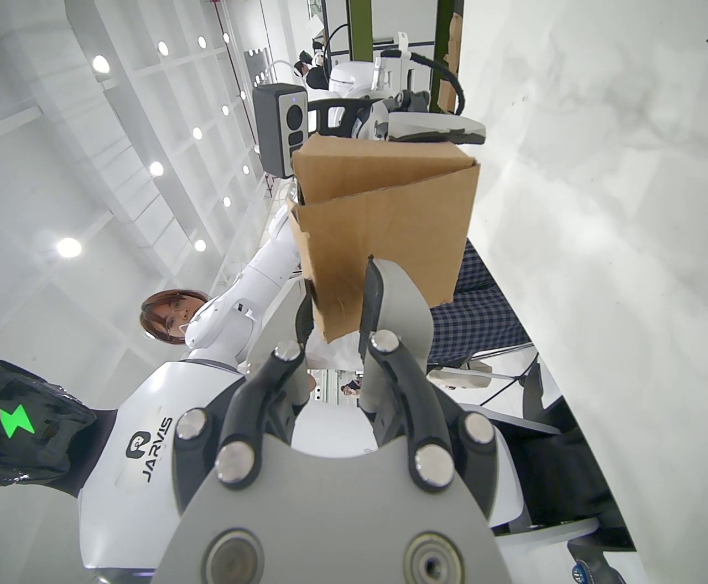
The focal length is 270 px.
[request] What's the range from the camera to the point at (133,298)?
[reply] 3.92 meters.
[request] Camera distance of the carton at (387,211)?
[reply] 0.13 meters.
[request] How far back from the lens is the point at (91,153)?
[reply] 3.34 meters.
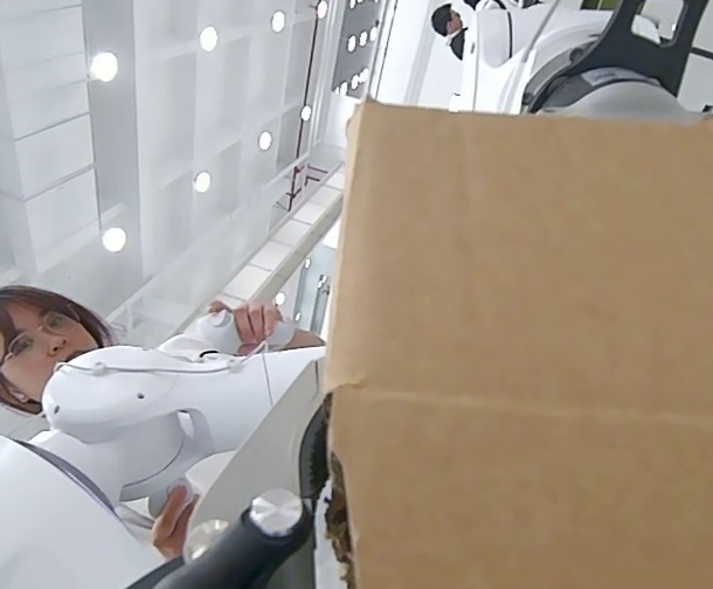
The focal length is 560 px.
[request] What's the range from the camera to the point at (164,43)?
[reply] 5.16 meters.
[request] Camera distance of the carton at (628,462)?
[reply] 0.06 meters.
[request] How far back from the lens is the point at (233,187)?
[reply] 6.73 meters.
